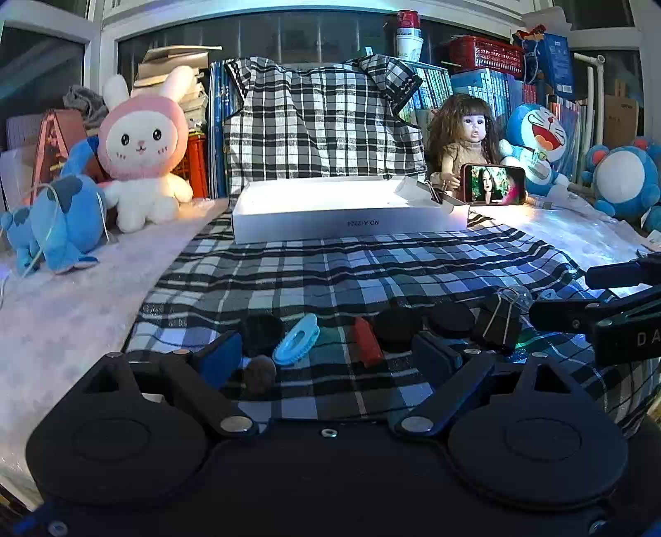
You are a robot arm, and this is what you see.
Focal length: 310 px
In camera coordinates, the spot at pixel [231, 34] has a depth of 71.5 cm.
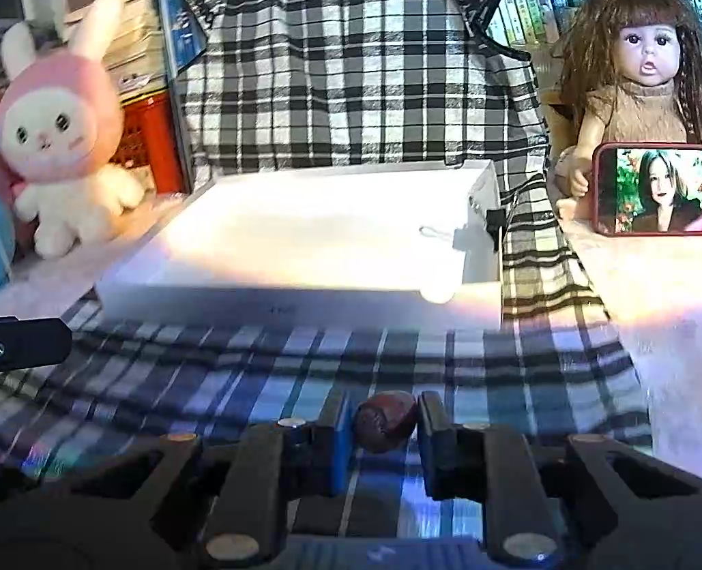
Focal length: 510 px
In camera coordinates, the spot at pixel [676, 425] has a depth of 21.3 cm.
